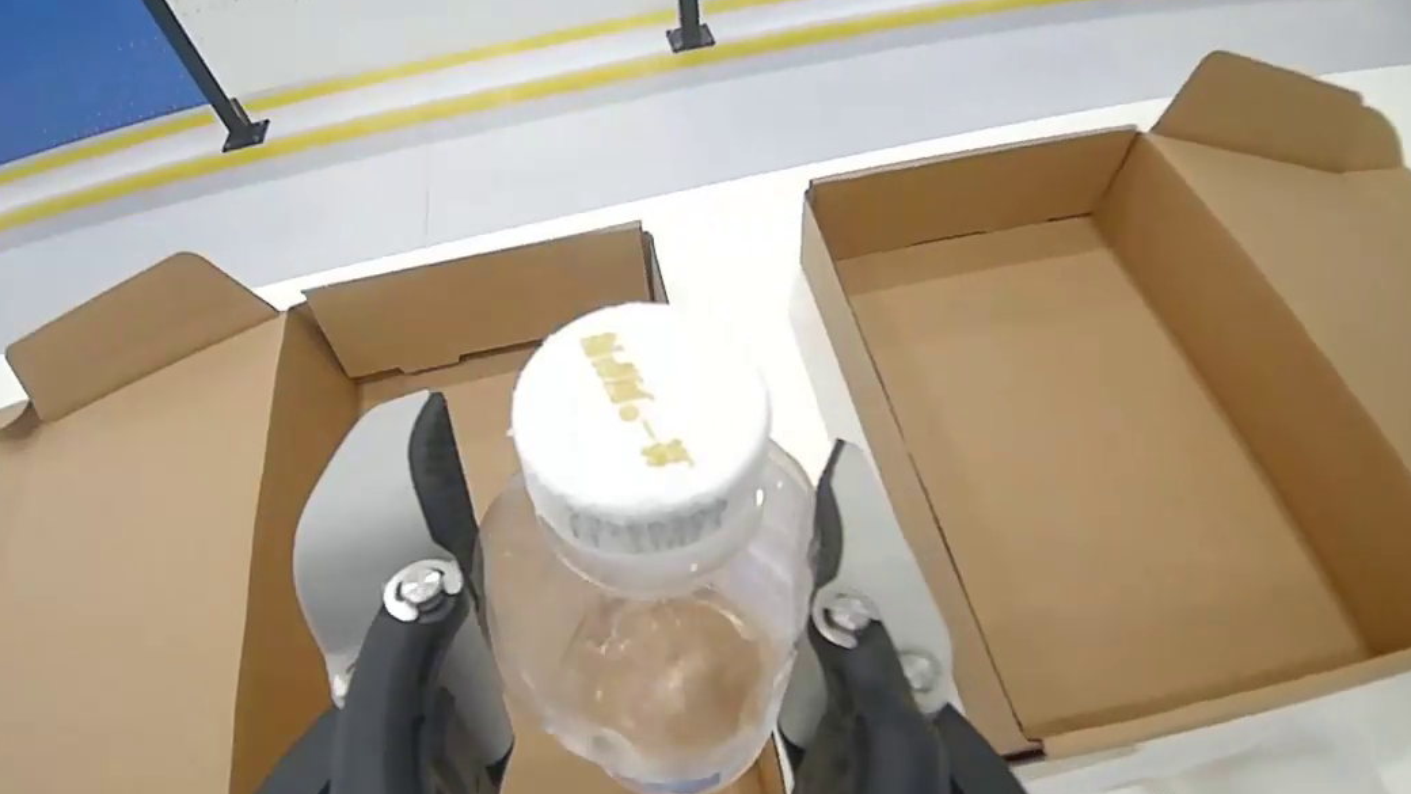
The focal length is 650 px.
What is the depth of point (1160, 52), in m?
1.84
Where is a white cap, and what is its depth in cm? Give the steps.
Pixel: (638, 420)
Edge pixels: (512, 432), (768, 432)
Span in the image = 768 - 512 = 256 px
Real span ≈ 3.4 cm
Depth = focal length · real span / span in the image = 650 · 3.4 / 256 = 8.6 cm
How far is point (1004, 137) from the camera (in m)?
0.48
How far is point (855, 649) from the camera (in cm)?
8.8
